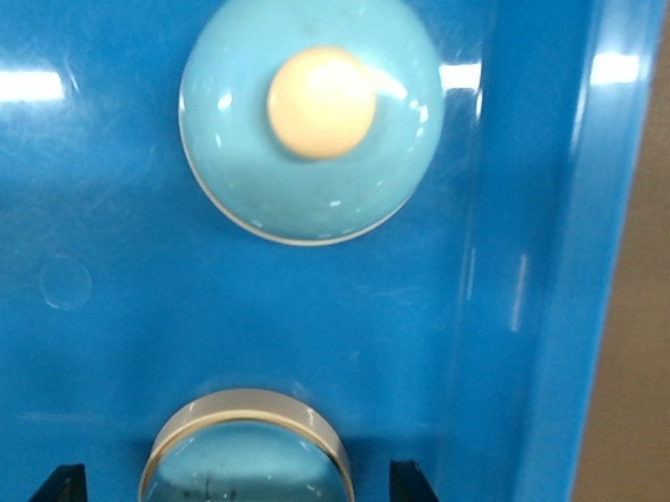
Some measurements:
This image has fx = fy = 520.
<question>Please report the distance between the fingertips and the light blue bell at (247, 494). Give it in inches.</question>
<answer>1.4 in away.</answer>
